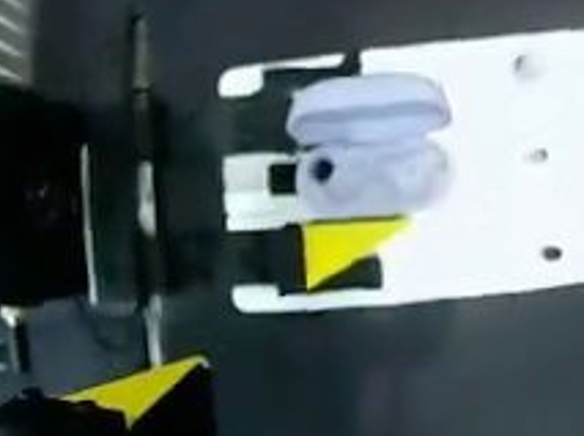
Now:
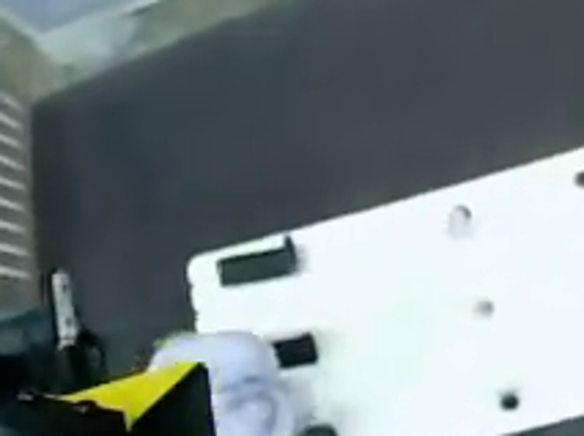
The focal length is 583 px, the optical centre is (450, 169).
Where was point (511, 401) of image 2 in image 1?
[553, 253]
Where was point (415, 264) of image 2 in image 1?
[472, 105]
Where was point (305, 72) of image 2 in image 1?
out of view
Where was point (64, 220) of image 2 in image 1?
[73, 26]
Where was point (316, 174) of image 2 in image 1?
[375, 4]
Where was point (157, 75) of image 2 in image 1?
out of view
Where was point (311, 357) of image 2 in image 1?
hidden
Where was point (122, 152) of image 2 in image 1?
out of view
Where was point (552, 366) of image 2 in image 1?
out of view
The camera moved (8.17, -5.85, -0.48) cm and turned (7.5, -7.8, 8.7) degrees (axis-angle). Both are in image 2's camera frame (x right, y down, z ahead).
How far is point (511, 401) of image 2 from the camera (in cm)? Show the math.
In image 1: (553, 253)
Lens distortion: too large to triangulate
Depth by eye ≈ 33.0 cm
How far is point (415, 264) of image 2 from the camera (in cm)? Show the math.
In image 1: (472, 105)
Lens distortion: small
Without the rotation = (472, 105) rotated by (-7.5, 7.8, -8.7) degrees = (548, 172)
Parallax in x = 548 - 415 = 133 px
Pixels from centre = 548 - 450 = 98 px
Depth = (focal length × move right - pixels from centre × move ahead) / parallax = (583 × 8.17 - 98 × (-0.48)) / 133 = (4763.11 - (-47.04)) / 133 = 4810.15 / 133 = 36.2 cm
